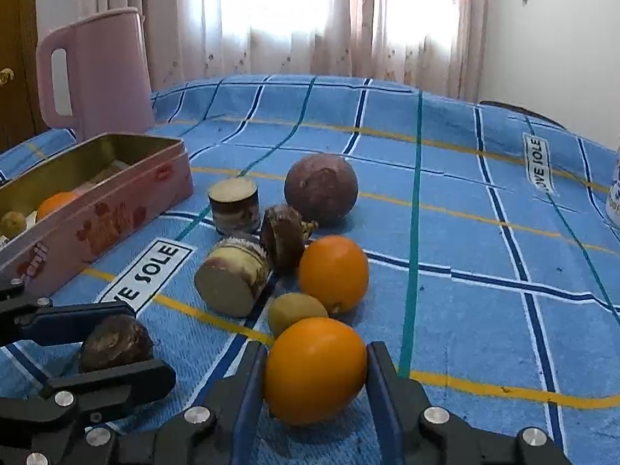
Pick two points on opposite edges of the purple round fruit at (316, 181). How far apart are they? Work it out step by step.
Actual span ≈ 4.7 cm
Edges: (297, 161), (347, 213)
Span in the image = √((347 - 297)² + (213 - 161)²) = 72 px
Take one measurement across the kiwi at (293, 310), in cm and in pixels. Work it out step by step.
Actual span ≈ 2.5 cm
Edges: (267, 321), (318, 300)
Span in the image = √((318 - 267)² + (321 - 300)²) = 55 px
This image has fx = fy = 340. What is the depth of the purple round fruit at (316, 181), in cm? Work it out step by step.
Depth = focal length × actual span / span in the image = 340 × 4.7 / 72 = 22.2 cm
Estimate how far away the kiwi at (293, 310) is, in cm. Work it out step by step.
Depth = focal length × actual span / span in the image = 340 × 2.5 / 55 = 15.5 cm
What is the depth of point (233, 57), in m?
1.04
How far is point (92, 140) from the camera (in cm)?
29.1
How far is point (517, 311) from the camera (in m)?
0.17
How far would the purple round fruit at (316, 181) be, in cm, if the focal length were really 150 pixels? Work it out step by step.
Depth = focal length × actual span / span in the image = 150 × 4.7 / 72 = 9.8 cm
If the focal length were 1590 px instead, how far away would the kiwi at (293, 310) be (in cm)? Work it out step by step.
Depth = focal length × actual span / span in the image = 1590 × 2.5 / 55 = 72.3 cm
